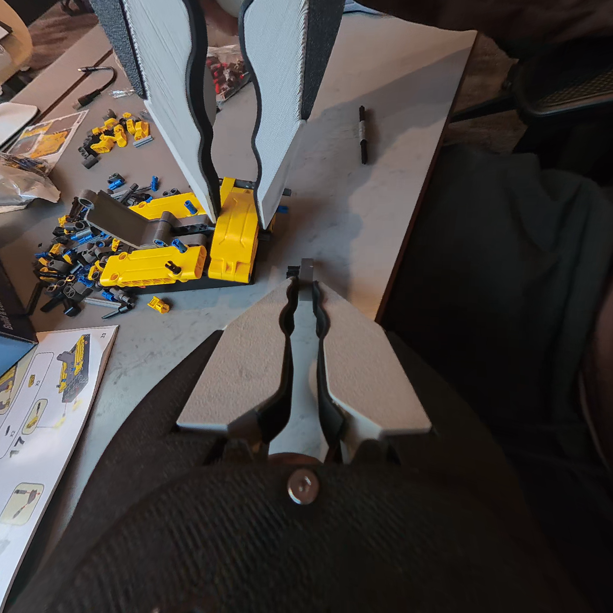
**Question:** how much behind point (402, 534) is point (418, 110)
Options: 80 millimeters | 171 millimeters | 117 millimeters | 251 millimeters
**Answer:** 171 millimeters

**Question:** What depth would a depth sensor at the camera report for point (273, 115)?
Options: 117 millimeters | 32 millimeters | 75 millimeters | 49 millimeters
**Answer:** 117 millimeters

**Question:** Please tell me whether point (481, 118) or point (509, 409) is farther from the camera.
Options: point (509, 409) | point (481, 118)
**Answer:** point (481, 118)

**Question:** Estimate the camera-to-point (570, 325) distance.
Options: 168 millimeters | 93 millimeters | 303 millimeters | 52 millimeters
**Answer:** 168 millimeters

